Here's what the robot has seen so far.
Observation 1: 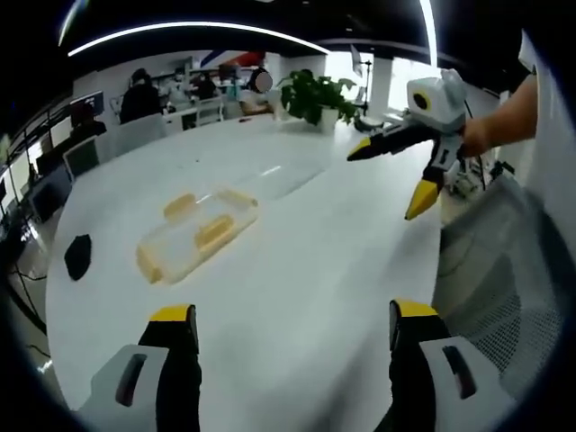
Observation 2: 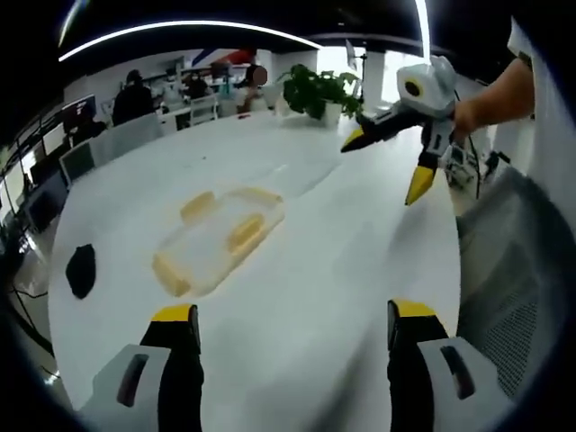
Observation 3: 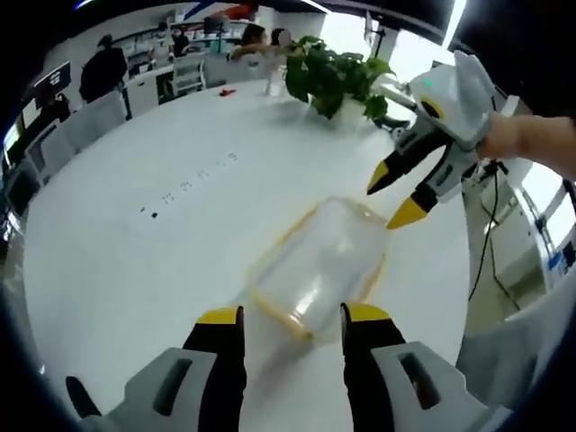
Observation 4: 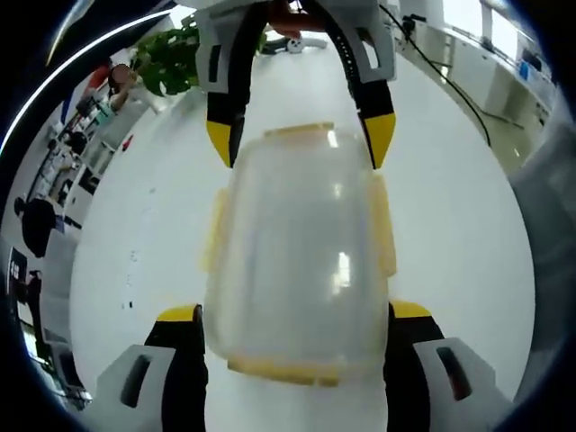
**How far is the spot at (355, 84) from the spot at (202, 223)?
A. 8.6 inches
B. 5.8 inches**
A. 8.6 inches

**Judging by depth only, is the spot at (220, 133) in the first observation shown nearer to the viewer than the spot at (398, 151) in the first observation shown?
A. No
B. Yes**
A. No

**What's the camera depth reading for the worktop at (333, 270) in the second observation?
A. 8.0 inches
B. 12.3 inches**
A. 8.0 inches

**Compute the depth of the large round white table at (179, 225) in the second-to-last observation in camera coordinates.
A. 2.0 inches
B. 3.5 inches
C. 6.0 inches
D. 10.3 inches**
D. 10.3 inches

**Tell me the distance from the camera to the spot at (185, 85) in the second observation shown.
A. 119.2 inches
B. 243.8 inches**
A. 119.2 inches

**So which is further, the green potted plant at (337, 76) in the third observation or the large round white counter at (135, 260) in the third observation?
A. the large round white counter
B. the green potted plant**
B. the green potted plant

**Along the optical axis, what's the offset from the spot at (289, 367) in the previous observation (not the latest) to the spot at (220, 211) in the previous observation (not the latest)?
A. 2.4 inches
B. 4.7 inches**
B. 4.7 inches

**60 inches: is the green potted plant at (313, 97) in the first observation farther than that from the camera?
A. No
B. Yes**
A. No

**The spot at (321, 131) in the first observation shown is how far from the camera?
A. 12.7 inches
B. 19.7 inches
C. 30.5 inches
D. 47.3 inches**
C. 30.5 inches

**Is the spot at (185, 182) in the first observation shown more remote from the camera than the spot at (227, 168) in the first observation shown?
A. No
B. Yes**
A. No

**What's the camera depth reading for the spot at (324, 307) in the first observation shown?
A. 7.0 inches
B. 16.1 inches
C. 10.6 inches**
A. 7.0 inches

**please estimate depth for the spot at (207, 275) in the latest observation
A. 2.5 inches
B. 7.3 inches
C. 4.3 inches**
B. 7.3 inches

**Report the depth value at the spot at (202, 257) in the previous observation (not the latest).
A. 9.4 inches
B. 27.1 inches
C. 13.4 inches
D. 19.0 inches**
A. 9.4 inches

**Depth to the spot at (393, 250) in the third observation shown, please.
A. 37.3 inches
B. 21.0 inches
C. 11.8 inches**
C. 11.8 inches

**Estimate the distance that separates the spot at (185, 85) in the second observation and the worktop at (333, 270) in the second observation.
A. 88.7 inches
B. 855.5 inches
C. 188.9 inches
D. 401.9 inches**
C. 188.9 inches

